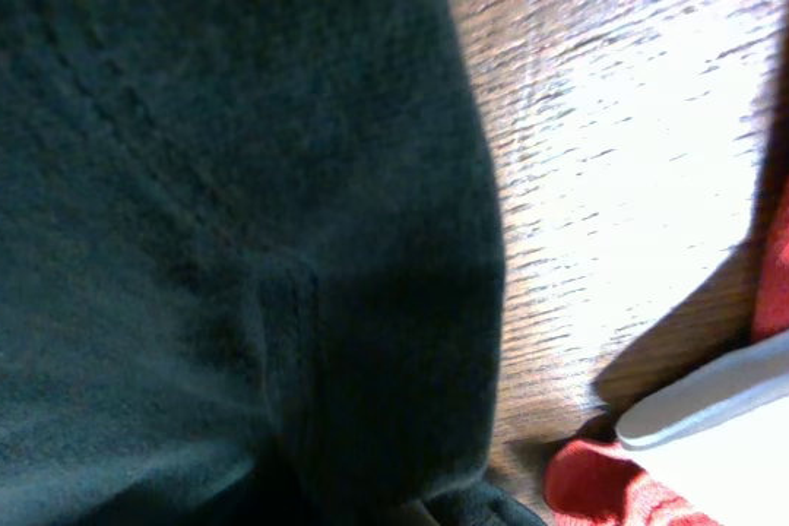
Question: How far is the red cloth at [601, 490] laterally from where the fingertips are? Give it in mm. Digits only. Positive means right.
Answer: 54

Question: Where is the red cloth at [601, 490] vertically relative to where my hand is pointing, in the wrist camera image? Give it in mm. Digits only. Count up as positive.
Answer: -8

